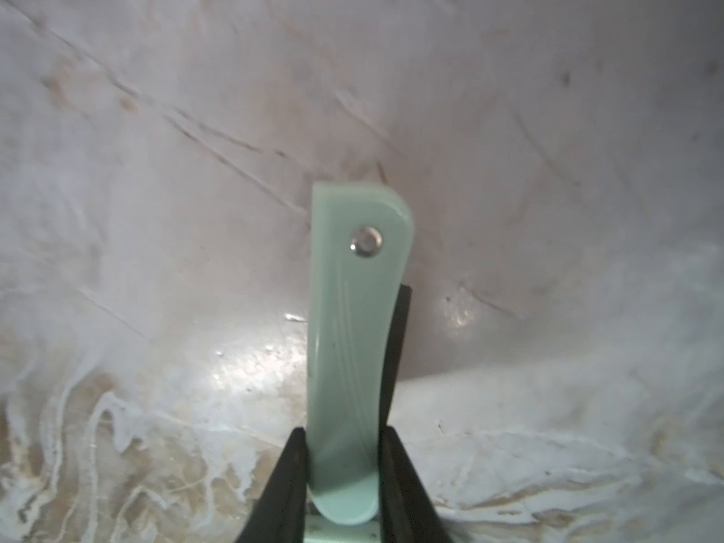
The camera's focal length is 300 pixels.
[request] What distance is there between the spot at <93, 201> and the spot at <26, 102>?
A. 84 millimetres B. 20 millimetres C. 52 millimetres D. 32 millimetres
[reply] D
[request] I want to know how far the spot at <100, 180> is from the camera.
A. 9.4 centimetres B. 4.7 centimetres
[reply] A
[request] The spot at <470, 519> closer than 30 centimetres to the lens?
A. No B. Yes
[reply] B
